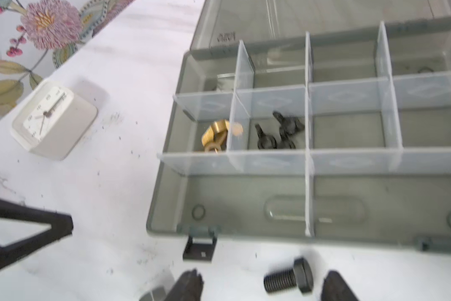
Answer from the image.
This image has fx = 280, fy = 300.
Suppose someone nudged the silver nut located at (151, 295) closer to the gripper. In the camera's view, would it shift right or left?
Answer:
right
The silver nut located at (151, 295) lands on which side, right or left, if the image is flipped top-to-bottom?
Answer:
left
Someone sharing the camera's viewpoint is told to glance toward the smoky grey organizer box located at (333, 37). With 12 o'clock straight ahead, should they glance nearer 3 o'clock or 9 o'clock?
Answer:
3 o'clock
